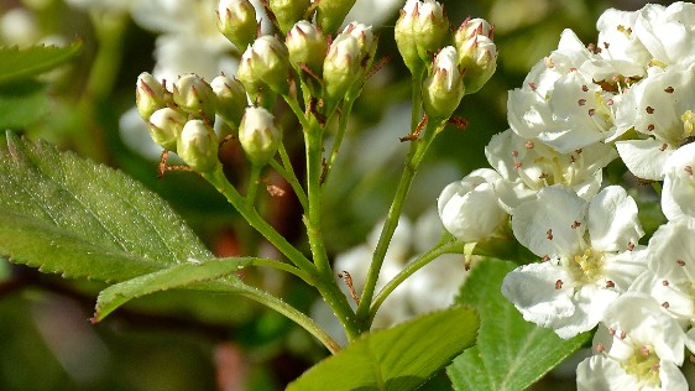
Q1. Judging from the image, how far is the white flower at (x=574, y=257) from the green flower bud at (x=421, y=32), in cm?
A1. 2.8

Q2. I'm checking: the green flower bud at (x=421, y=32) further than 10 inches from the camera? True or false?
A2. False.

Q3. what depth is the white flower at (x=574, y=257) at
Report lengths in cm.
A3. 19.4

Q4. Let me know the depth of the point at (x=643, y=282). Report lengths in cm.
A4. 19.0

